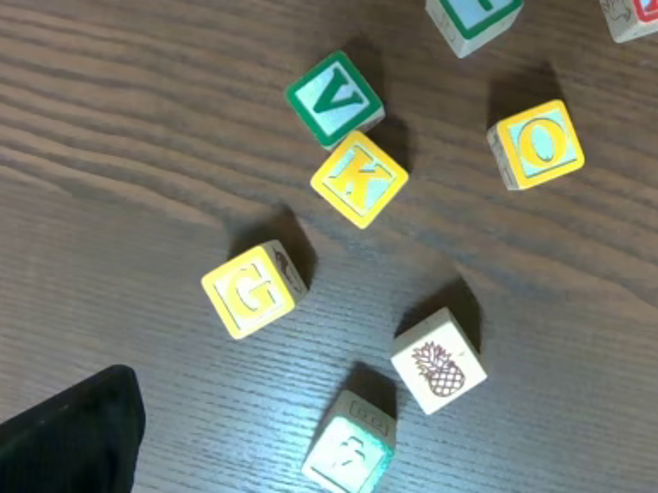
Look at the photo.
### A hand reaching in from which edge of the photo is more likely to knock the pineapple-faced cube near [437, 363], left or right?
Right.

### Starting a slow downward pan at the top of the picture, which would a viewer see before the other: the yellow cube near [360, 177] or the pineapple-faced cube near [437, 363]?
The yellow cube.

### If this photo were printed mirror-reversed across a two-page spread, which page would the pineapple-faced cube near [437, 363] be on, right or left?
Left.

